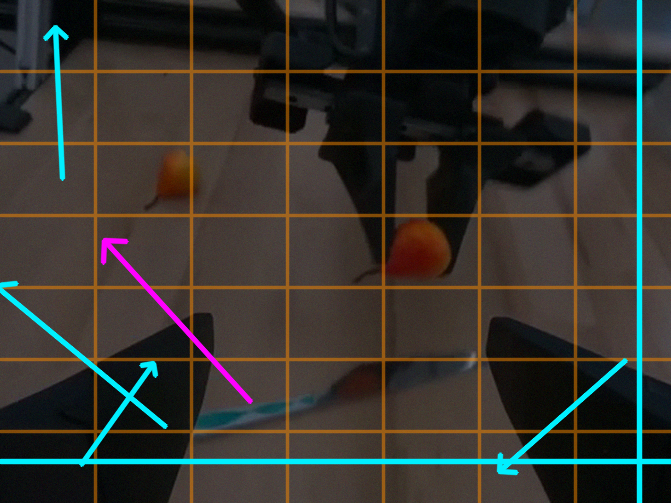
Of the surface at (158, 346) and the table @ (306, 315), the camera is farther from the table @ (306, 315).
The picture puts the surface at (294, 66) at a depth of 21.2cm.
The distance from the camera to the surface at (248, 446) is 22.8cm.
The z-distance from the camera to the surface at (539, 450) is 8.7cm.
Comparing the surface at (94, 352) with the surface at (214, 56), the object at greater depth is the surface at (214, 56).
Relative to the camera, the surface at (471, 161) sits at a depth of 23.6cm.
